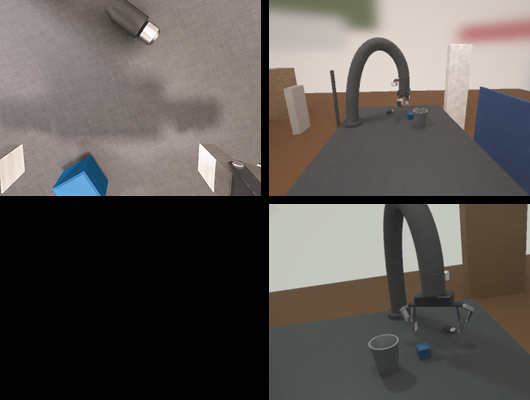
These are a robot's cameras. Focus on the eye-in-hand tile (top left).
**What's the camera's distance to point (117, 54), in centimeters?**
Roughly 16.0 centimeters.

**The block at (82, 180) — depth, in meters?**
Roughly 0.145 meters.

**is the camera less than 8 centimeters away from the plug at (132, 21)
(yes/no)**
No.

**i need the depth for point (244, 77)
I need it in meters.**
Roughly 0.164 meters.

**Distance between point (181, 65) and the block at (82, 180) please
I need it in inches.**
Roughly 4.8 inches.

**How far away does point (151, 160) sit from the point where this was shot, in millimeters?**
Roughly 175 millimeters.

